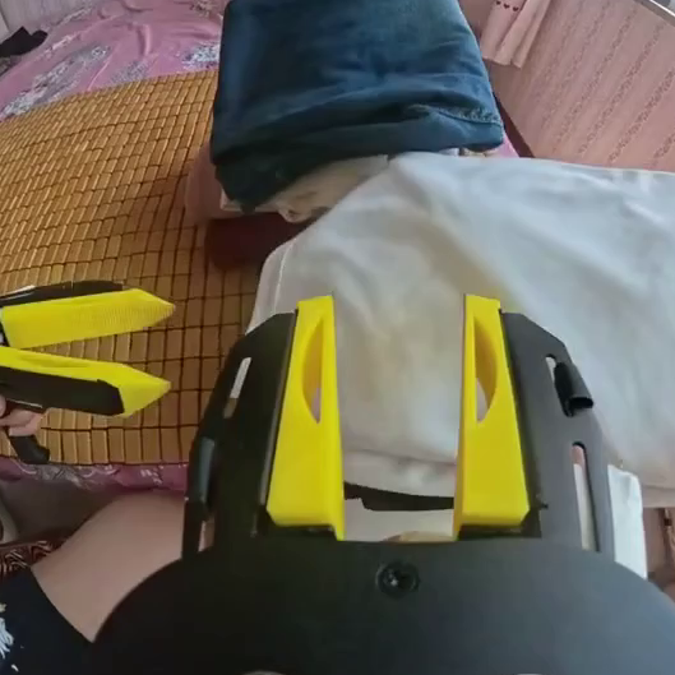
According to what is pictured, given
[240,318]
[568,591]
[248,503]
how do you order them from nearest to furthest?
[568,591], [248,503], [240,318]

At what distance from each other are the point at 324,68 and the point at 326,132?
0.073 metres

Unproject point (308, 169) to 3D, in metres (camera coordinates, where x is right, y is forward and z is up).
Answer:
(-0.030, 0.296, 0.147)

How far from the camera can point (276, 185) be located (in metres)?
0.311

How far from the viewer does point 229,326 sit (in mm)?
374

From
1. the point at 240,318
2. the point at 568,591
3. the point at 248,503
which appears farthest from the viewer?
the point at 240,318

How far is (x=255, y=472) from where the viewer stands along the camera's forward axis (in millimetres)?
71

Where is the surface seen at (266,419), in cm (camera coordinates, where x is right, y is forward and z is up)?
(-1.6, 8.0, -1.8)

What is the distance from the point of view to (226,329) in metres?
0.372

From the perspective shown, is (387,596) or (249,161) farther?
(249,161)

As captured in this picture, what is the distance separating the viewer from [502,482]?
6.1cm

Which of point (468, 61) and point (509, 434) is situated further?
point (468, 61)

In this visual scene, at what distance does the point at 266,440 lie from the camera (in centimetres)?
7.6

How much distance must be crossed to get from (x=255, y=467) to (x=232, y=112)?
330mm

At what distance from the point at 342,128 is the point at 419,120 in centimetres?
6.4

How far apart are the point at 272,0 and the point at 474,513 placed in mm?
449

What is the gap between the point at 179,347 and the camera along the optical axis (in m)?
0.364

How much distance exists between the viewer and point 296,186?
0.318 m

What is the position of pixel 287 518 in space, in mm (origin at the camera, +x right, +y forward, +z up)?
(-10, 64, -34)

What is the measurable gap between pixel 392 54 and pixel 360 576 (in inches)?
14.63

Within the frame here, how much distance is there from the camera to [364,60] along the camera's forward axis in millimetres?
269

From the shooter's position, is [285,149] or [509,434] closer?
[509,434]

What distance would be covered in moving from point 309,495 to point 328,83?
326mm
